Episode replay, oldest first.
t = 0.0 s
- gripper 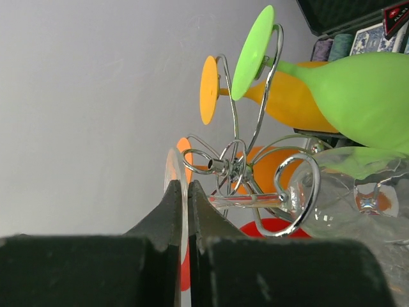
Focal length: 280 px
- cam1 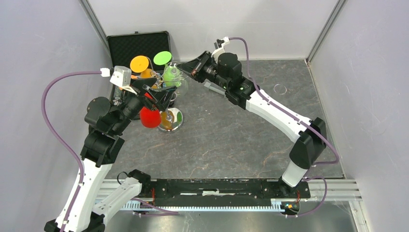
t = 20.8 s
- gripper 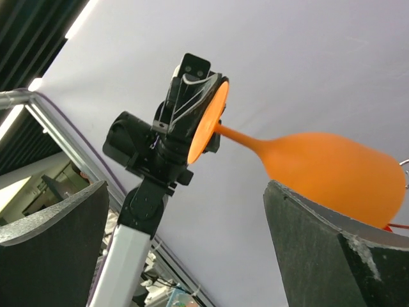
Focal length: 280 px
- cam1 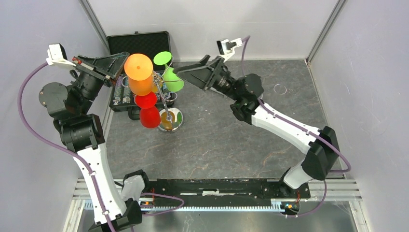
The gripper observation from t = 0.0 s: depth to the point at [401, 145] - 23 cm
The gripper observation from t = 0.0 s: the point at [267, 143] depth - 71 cm
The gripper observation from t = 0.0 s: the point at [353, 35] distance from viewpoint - 51 cm
